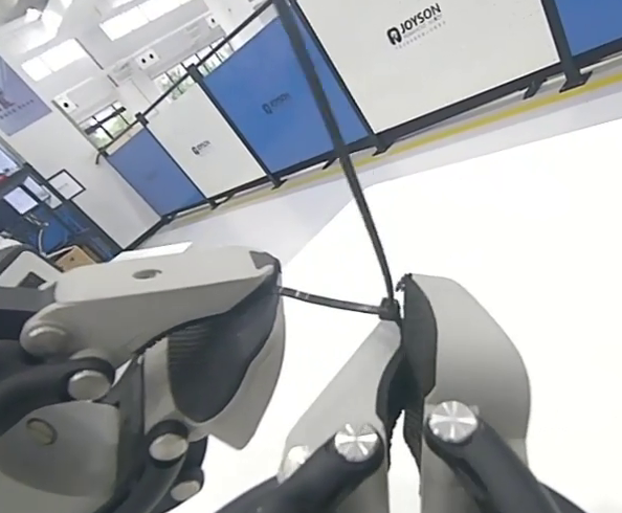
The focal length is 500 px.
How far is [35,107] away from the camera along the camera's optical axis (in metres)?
4.408

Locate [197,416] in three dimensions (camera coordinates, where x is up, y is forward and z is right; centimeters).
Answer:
(-3.9, 11.9, -2.5)

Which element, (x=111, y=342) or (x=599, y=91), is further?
(x=599, y=91)

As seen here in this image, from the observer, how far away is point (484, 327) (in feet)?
0.331

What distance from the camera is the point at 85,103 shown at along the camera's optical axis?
231.81 inches

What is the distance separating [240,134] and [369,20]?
1.543m

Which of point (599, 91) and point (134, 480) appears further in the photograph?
point (599, 91)

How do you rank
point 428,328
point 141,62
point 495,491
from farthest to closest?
1. point 141,62
2. point 428,328
3. point 495,491

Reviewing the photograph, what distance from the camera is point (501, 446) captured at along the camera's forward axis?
0.074 meters

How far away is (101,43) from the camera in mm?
5944

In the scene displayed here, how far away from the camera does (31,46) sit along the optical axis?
19.275ft

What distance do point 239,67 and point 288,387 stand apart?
3.522m

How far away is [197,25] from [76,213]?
2.834 m

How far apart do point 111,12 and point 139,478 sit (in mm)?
6676

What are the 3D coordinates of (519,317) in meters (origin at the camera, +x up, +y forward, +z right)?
(-0.040, 0.288, 0.142)

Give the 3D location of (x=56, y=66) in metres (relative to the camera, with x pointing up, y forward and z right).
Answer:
(1.884, 5.804, -2.454)

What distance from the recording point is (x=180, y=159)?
463.8 centimetres

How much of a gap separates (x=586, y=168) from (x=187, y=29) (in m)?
6.388

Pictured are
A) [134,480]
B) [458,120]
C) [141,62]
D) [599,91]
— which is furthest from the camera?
[141,62]

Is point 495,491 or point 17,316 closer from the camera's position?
point 495,491

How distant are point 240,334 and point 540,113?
235.3cm

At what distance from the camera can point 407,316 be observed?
0.115 metres

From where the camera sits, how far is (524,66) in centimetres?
233.4
